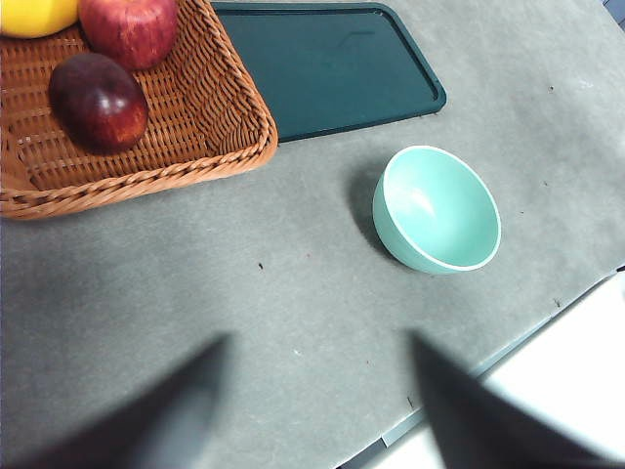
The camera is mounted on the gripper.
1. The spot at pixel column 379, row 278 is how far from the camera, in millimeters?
Around 392 millimeters.
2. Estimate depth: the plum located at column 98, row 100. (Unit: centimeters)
Around 28.1 centimeters.
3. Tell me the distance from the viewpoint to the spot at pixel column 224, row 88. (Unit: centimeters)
Around 34.8 centimeters.
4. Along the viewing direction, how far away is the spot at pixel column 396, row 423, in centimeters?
Around 34.1 centimeters.
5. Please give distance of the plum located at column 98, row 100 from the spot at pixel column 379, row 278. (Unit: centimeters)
Around 25.4 centimeters.
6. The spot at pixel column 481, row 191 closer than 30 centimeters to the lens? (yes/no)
No.
